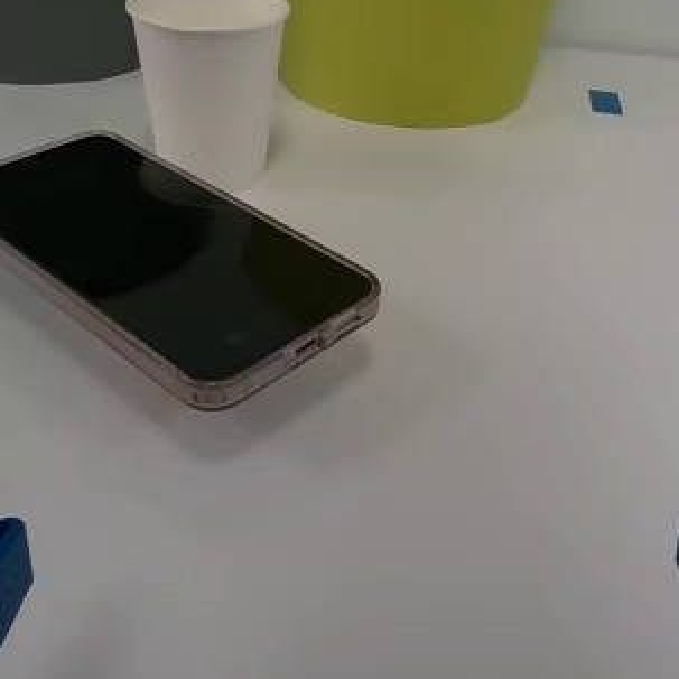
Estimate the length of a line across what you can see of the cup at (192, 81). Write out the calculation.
Real size ≈ 6.1 cm
Edge pixels: (141, 75), (277, 93)
Apparent size = √((277 − 141)² + (93 − 75)²) = 137 px
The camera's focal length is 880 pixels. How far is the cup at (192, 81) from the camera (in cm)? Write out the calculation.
Distance from the camera = focal length × real size ÷ apparent size = 880 × 6.1 ÷ 137 = 39.2 cm
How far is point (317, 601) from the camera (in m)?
0.232
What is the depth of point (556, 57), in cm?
62.1
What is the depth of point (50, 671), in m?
0.210
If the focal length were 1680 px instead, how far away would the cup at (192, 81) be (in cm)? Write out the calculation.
Distance from the camera = focal length × real size ÷ apparent size = 1680 × 6.1 ÷ 137 = 74.8 cm
